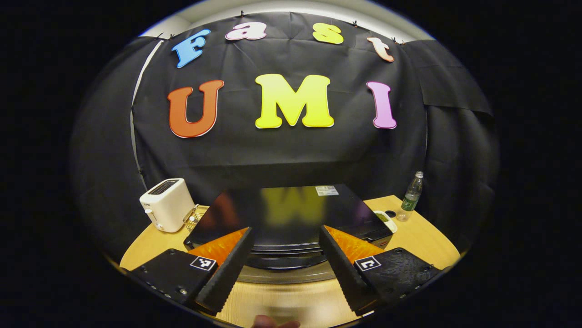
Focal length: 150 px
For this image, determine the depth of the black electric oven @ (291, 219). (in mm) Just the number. 211
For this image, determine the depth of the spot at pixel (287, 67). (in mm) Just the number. 486
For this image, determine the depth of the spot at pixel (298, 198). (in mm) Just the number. 273
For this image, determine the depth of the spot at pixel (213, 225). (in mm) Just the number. 186
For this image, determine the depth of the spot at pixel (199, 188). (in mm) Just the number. 555
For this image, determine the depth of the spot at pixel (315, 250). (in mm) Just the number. 147
